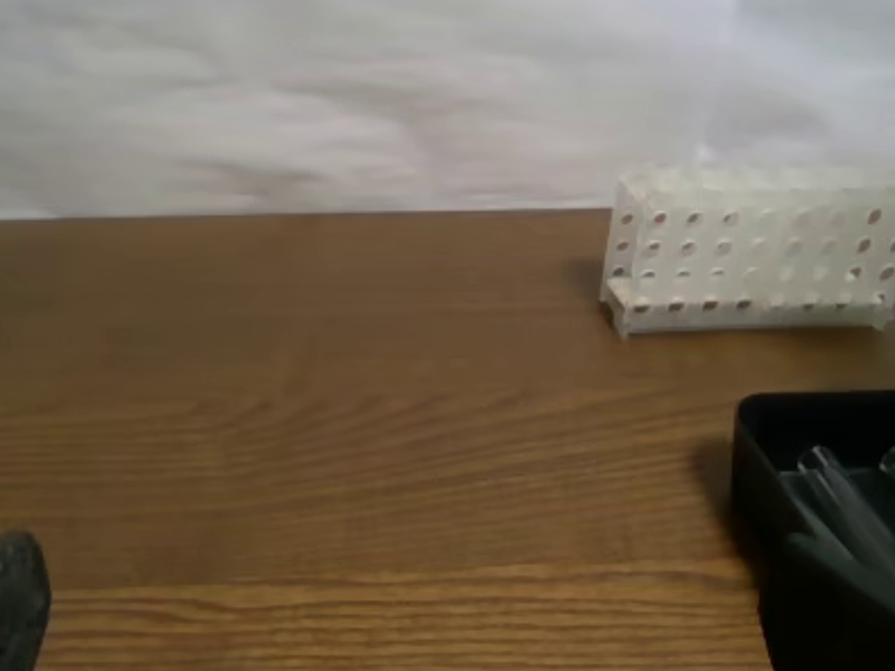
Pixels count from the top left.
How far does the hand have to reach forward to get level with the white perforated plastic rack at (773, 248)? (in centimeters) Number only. 36.3
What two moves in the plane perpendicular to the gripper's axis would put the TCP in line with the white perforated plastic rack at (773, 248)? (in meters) right: 0.208, then down: 0.094
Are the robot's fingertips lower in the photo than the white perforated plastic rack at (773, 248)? yes
